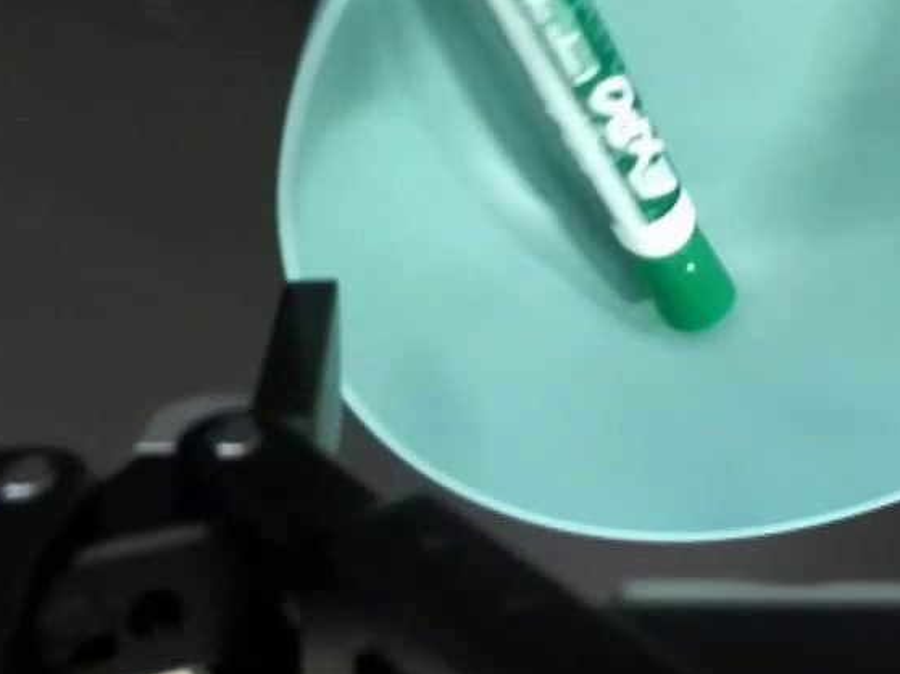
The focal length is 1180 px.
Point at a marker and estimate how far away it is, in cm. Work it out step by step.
Location: (579, 79)
Opposite edges: (544, 109), (626, 68)
Span in the image = √((626 - 544)² + (109 - 68)²) = 92 px
Physical span ≈ 1.7 cm
Distance from the camera = focal length · physical span / span in the image = 1180 · 1.7 / 92 = 21.8 cm
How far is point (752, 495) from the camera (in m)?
0.223
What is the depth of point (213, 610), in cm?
11.6
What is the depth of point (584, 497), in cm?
21.7
